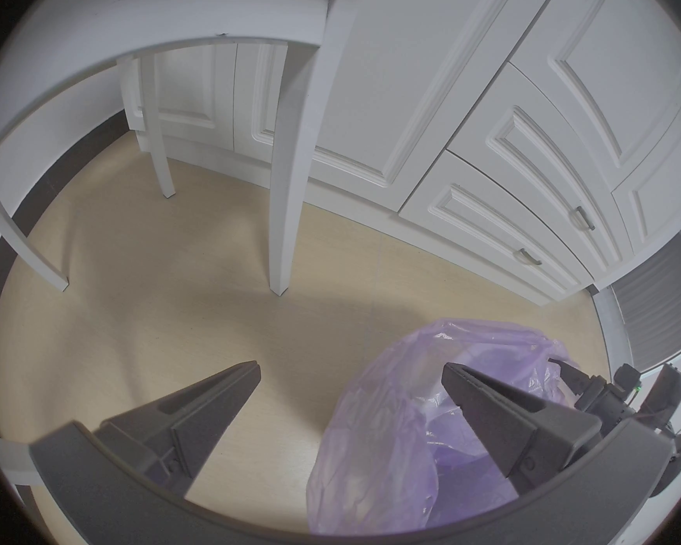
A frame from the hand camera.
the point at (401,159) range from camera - 335 mm
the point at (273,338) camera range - 323 mm
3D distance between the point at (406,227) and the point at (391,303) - 198 mm
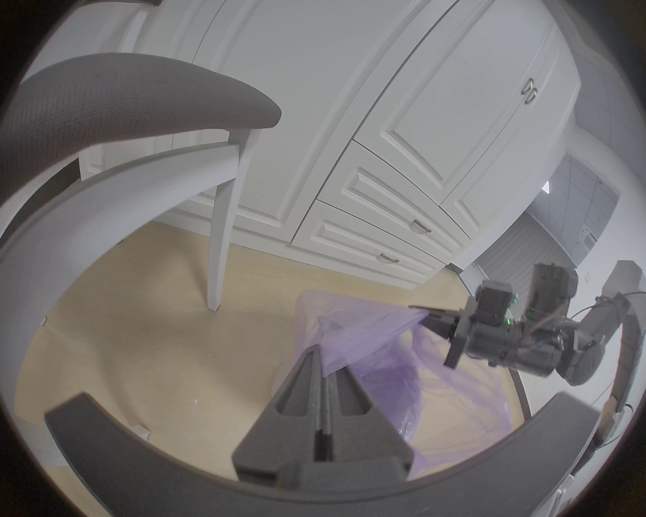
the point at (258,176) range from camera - 402 mm
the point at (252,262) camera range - 553 mm
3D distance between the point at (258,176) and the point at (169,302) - 384 mm
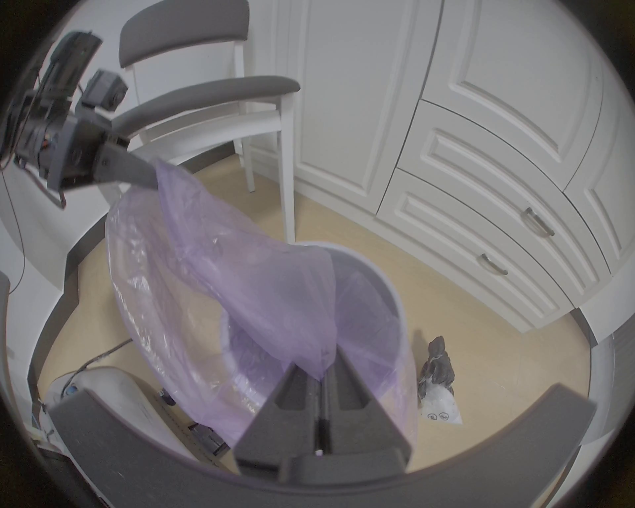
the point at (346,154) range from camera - 473 mm
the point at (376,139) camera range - 389 mm
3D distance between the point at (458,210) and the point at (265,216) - 632 mm
